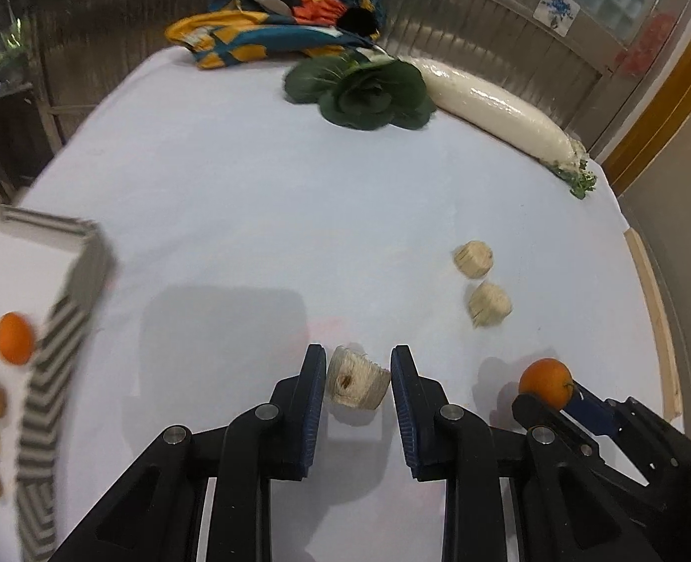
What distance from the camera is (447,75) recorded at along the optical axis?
1.028ft

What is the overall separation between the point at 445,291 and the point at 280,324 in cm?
11.2

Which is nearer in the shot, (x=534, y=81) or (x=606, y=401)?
(x=606, y=401)

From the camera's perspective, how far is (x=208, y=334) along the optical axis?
15.3cm

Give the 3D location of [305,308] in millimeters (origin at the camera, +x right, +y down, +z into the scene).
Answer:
(-23, 15, 175)

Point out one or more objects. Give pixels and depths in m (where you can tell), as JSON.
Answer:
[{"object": "tabletop", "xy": [221, 197], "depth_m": 0.202}, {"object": "tray", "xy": [57, 336]}, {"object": "leafy vegetable", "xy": [366, 92], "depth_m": 0.286}, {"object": "orange", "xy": [13, 339]}, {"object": "bundled cloth", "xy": [281, 17]}, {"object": "radish", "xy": [495, 104], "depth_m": 0.318}]

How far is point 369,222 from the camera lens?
21.9cm

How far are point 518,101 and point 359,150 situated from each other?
26.0 centimetres

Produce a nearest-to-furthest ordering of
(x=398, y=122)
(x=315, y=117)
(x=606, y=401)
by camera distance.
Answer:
(x=606, y=401), (x=315, y=117), (x=398, y=122)

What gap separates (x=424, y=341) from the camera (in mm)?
181

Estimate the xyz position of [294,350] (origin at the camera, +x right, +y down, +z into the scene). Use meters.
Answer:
(-0.027, 0.037, 0.161)

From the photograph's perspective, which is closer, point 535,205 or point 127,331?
point 127,331

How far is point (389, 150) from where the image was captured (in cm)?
27.2

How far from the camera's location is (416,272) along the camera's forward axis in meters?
0.206

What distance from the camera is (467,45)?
1.359 feet

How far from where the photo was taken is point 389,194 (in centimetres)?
23.9

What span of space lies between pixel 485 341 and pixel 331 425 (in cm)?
11.6

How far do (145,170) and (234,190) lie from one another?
3.42 inches
